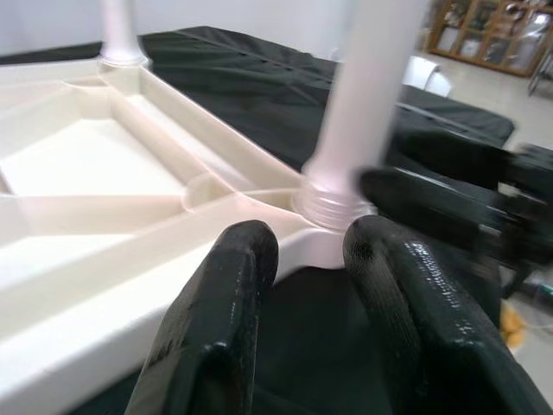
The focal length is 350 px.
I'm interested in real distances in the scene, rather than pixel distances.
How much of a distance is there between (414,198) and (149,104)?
31.0cm

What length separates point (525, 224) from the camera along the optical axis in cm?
17.3

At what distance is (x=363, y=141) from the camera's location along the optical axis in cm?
20.6

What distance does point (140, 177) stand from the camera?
0.912 ft

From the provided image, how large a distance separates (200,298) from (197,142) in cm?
28.8

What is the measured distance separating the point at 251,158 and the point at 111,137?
0.458ft

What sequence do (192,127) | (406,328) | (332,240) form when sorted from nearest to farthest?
(406,328) → (332,240) → (192,127)

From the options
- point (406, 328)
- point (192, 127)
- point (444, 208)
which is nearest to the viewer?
point (406, 328)

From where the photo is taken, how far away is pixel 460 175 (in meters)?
0.232

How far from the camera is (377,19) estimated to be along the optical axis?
0.574 feet

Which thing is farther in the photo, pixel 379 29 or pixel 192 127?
pixel 192 127

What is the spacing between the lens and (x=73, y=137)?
1.035 ft

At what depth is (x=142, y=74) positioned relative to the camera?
1.244ft

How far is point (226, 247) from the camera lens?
0.078 metres

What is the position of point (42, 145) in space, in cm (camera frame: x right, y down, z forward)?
(-20.6, -5.0, 29.9)

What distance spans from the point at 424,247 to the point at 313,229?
0.490 ft

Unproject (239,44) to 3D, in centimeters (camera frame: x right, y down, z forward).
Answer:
(-8.0, -29.7, 65.6)

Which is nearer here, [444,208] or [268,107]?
[444,208]

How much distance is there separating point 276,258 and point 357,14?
14.6cm

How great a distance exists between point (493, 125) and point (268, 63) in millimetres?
366

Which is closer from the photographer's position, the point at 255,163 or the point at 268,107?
the point at 255,163

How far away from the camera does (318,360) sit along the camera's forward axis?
0.632 ft

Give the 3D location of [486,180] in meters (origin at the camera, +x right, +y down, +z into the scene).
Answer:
(0.130, -0.015, 0.223)
